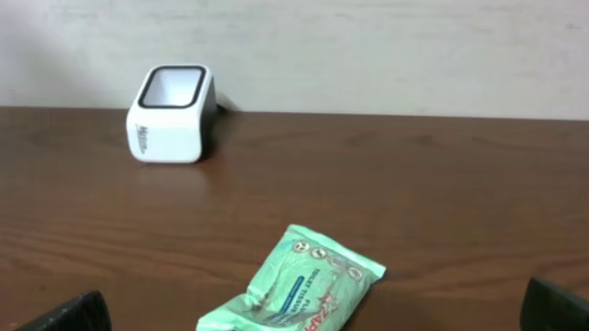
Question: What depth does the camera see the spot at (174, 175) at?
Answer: It's roughly 18.7 in from the lens.

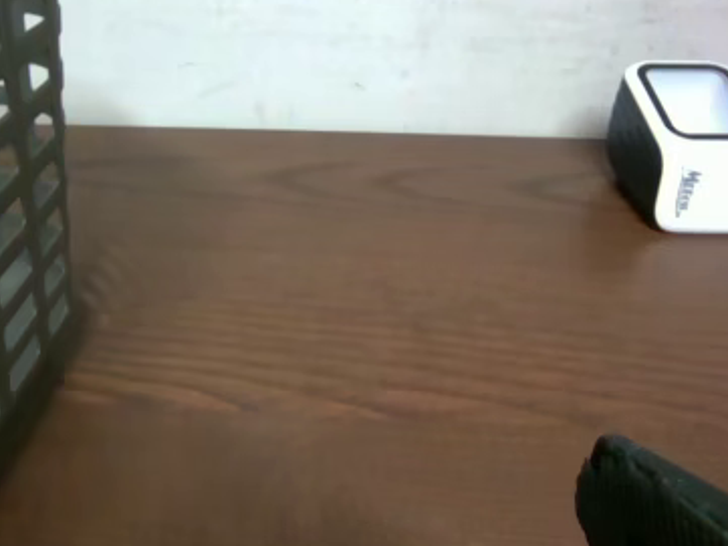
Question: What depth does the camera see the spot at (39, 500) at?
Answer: It's roughly 10.7 in from the lens.

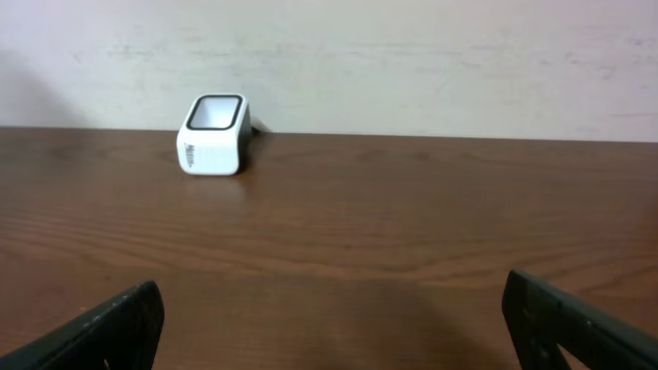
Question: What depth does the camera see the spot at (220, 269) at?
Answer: It's roughly 13.1 in from the lens.

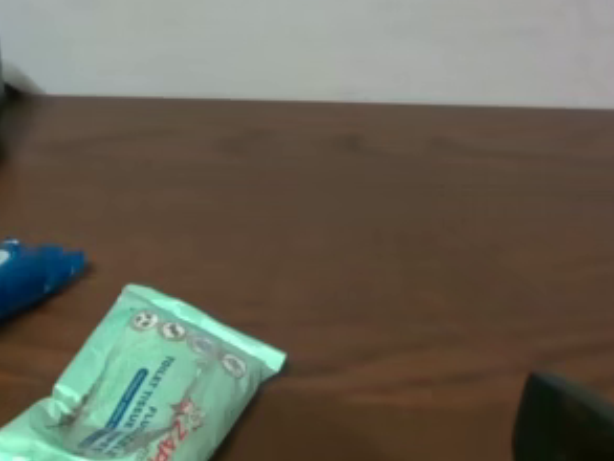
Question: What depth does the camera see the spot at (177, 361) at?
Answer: It's roughly 11.4 in from the lens.

